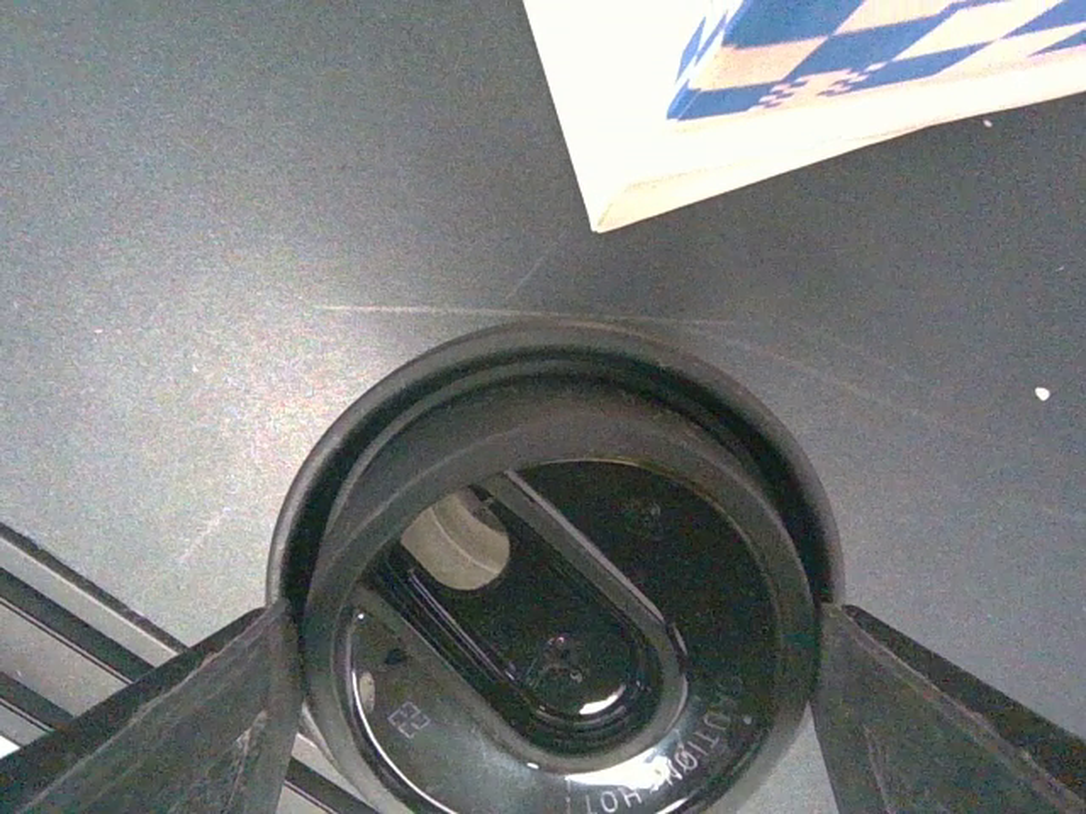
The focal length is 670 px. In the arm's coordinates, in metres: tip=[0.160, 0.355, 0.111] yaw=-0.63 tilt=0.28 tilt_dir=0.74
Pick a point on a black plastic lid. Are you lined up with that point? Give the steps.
Black plastic lid: at (560, 594)
Spot straight below the gripper: (555, 640)
Error right in the image ≈ 0.001 m
Error up in the image ≈ 0.007 m
Image right, in the arm's axes = (cos(yaw), sin(yaw)) = (cos(-0.63), sin(-0.63)) = (0.808, -0.589)
Image up, in the arm's axes = (-sin(yaw), cos(yaw)) = (0.589, 0.808)
Move = error right × image right + error up × image up = 0.001 × (0.808, -0.589) + 0.007 × (0.589, 0.808) = (0.005, 0.005) m
Target = tip + move = (0.160, 0.355) + (0.005, 0.005) = (0.165, 0.360) m
Distance to move = √(0.005² + 0.005²) = 0.007 m
Lined up (within 0.02 m)? 0.007 < 0.02, so yes
